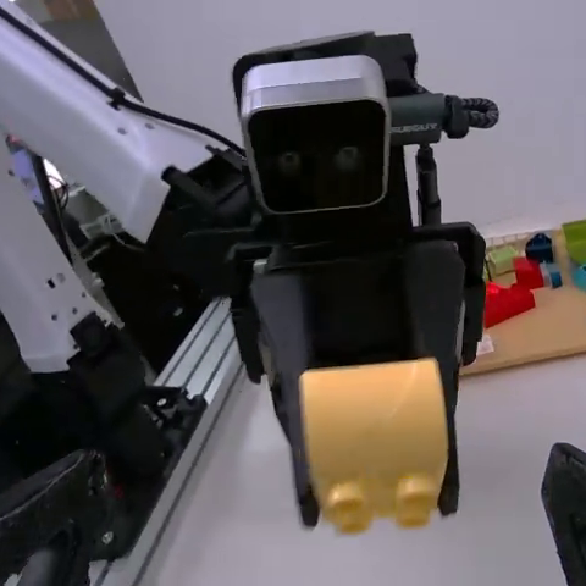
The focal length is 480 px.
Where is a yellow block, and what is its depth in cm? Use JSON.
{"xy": [375, 424], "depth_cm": 11.4}
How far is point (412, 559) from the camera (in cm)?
35.1
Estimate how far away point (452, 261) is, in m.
0.168
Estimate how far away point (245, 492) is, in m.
0.470
